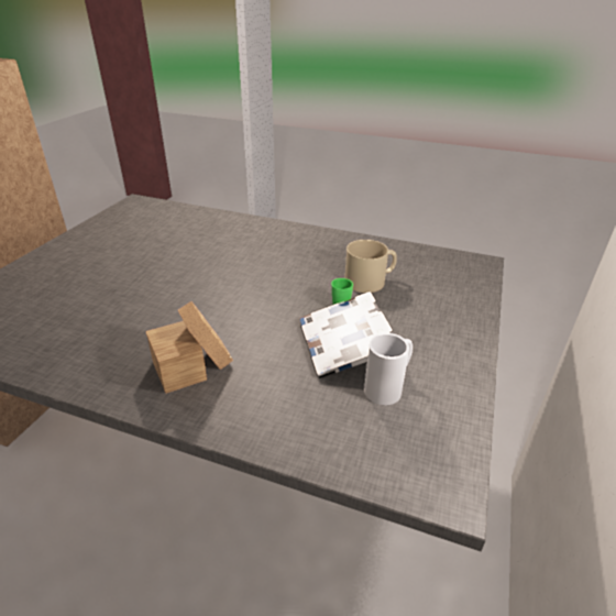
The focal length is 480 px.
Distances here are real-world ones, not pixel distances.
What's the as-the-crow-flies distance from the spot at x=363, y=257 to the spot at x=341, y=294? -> 20.0 cm
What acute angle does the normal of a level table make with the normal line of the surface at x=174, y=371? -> 90°
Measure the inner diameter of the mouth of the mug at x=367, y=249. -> 9.2 cm
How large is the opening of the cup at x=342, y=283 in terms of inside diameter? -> 4.2 cm
